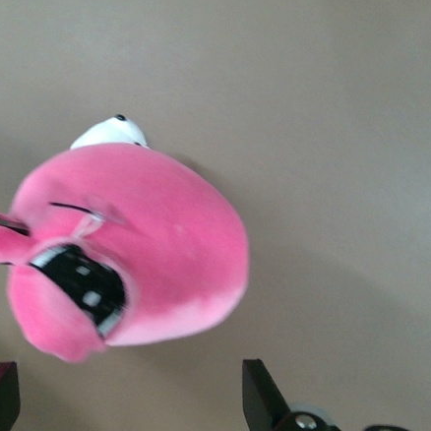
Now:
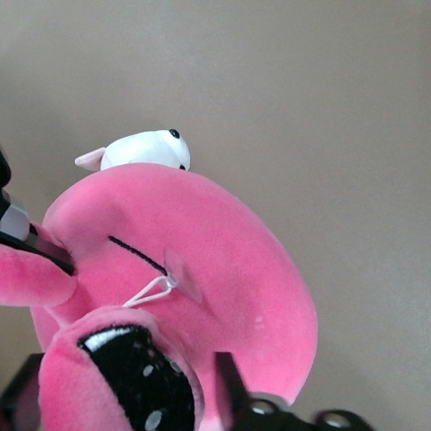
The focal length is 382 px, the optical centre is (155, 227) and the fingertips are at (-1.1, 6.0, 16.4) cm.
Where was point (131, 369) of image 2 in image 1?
[67, 270]
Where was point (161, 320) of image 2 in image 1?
[95, 243]
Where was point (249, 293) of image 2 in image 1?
[164, 210]
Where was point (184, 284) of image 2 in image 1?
[110, 217]
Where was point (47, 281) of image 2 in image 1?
[5, 240]
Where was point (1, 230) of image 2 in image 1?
out of view
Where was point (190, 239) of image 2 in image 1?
[109, 185]
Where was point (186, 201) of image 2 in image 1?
[105, 161]
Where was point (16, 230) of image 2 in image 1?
out of view
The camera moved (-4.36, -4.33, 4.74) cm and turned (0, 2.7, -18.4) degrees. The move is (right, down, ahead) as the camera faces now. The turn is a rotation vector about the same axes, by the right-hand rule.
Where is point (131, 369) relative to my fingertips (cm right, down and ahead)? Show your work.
In image 1: (67, 270)
Lens distortion: small
Without the rotation = (67, 270) rotated by (0, -2.7, 18.4) degrees = (39, 237)
Parallax in y = 237 − 369 = -132 px
Pixels from centre = 237 − 227 = 10 px
Depth = (focal length × move down − pixels from centre × move ahead) ÷ parallax = (382 × (-4.33) − 10 × 4.74) ÷ (-132) = (-1654.06 − 47.4) ÷ (-132) = -1701.46 ÷ (-132) = 12.9 cm
Right of the camera = (x − centre x) × depth ÷ focal length = (131 − 155) × 12.9 ÷ 382 = -0.8 cm
Down from the camera = (y − centre y) × depth ÷ focal length = (369 − 227) × 12.9 ÷ 382 = 4.8 cm
Offset = (right, down, depth) − fingertips = (-0.8, 4.8, 12.9) − (-1.1, 6.0, 16.4) = (0.3, -1.2, -3.5) cm
Between the fingers? maybe
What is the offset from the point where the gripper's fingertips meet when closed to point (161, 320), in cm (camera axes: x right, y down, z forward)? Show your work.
In image 1: (95, 243)
Lens distortion: small
Without the rotation = (95, 243) rotated by (0, -2.7, 18.4) degrees = (75, 220)
Parallax in y = 220 − 320 = -100 px
Pixels from centre = 220 − 227 = -7 px
Depth = (focal length × move down − pixels from centre × move ahead) ÷ parallax = (382 × (-4.33) − (-7) × 4.74) ÷ (-100) = (-1654.06 − (-33.18)) ÷ (-100) = -1620.88 ÷ (-100) = 16.2 cm
Right of the camera = (x − centre x) × depth ÷ focal length = (161 − 155) × 16.2 ÷ 382 = 0.3 cm
Down from the camera = (y − centre y) × depth ÷ focal length = (320 − 227) × 16.2 ÷ 382 = 3.9 cm
Offset = (right, down, depth) − fingertips = (0.3, 3.9, 16.2) − (-1.1, 6.0, 16.4) = (1.4, -2.1, -0.2) cm
Between the fingers? no
